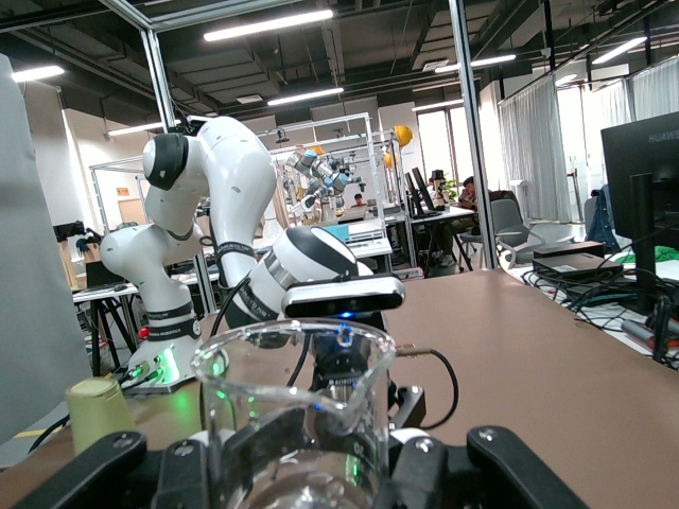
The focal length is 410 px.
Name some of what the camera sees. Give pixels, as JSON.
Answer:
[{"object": "beaker", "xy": [302, 409]}]

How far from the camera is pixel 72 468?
3.52 inches

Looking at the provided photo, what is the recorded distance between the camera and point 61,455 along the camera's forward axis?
0.783m

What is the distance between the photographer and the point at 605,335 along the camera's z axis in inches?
34.80

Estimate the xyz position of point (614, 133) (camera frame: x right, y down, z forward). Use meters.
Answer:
(0.749, -0.338, 1.115)

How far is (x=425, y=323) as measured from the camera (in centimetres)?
116.4

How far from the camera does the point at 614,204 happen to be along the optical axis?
45.25 inches

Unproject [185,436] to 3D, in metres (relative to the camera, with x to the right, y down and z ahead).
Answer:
(-0.297, 0.342, 0.773)

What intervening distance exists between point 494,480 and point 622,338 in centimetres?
97.6

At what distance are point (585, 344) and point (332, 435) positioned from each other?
0.943 metres

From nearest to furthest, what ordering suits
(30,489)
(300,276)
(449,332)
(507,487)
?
(507,487) → (300,276) → (30,489) → (449,332)

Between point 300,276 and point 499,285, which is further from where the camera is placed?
point 499,285

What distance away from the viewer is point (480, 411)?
0.688 meters

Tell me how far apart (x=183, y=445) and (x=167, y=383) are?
0.985 metres

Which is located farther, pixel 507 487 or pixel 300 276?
pixel 300 276

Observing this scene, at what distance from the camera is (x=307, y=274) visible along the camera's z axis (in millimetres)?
504

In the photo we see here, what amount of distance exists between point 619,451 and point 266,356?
0.613m

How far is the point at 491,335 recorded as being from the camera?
3.277ft
